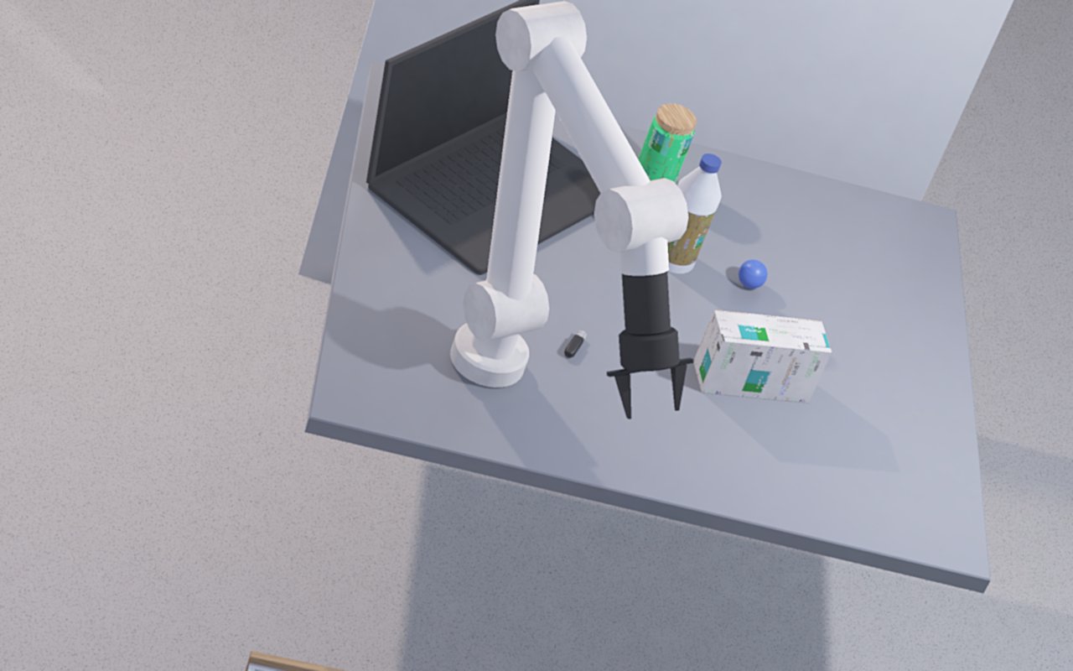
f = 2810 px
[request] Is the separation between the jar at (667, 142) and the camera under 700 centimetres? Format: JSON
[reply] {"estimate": true}
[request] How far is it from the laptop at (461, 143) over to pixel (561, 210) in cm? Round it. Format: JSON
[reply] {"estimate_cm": 19}
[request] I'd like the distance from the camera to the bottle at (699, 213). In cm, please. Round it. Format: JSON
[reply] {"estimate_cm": 406}
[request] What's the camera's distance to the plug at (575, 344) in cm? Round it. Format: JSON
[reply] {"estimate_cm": 393}
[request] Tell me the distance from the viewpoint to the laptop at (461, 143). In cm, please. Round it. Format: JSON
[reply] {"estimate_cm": 421}
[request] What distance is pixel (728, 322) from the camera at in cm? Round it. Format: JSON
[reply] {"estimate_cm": 392}
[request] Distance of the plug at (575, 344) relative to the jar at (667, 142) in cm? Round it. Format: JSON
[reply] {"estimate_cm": 43}
